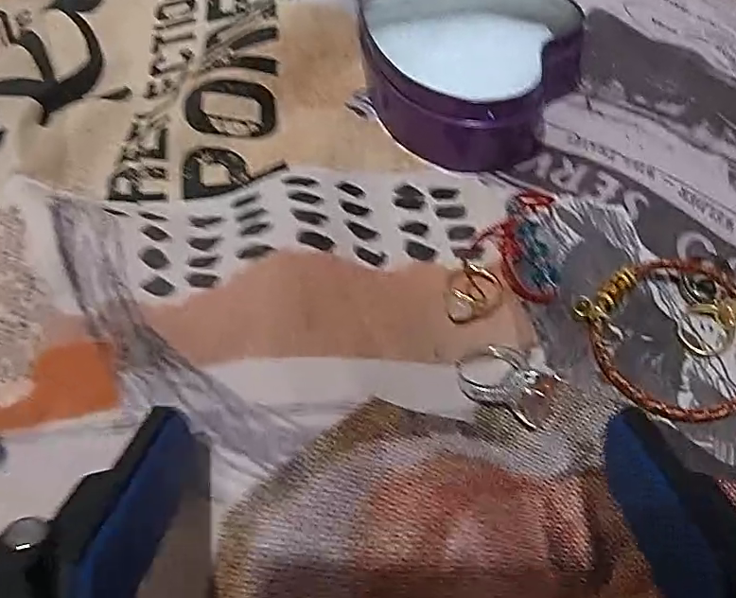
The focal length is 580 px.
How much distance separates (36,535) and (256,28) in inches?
9.14

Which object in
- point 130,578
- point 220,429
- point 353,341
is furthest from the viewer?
point 353,341

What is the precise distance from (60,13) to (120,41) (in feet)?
0.144

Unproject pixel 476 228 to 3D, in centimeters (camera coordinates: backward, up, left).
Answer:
(-19.9, 2.4, -3.8)

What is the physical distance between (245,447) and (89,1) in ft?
0.893

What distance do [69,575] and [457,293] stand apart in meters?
0.141

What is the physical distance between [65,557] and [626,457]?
0.307ft

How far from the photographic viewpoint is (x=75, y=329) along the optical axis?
146 mm

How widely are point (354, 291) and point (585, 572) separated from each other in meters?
0.101

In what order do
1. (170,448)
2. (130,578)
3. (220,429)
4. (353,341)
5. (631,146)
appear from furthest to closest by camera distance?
(631,146) > (353,341) > (220,429) > (170,448) > (130,578)

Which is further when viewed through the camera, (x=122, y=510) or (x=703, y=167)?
(x=703, y=167)

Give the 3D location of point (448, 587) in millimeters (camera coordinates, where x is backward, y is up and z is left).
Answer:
(-116, -63, -17)

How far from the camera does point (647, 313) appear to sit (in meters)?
0.172

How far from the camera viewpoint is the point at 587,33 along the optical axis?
259 millimetres

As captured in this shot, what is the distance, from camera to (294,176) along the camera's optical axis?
0.203 metres

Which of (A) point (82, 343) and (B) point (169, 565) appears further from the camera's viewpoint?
(A) point (82, 343)

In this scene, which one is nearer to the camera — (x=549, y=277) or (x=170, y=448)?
(x=170, y=448)

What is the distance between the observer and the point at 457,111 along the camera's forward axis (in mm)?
197

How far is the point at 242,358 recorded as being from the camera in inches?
5.68

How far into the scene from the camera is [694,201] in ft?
0.623

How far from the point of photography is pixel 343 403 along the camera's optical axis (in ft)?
0.463

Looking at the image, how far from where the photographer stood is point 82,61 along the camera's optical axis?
0.247 meters

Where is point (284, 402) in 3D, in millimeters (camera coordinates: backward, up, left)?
(-136, -25, 20)
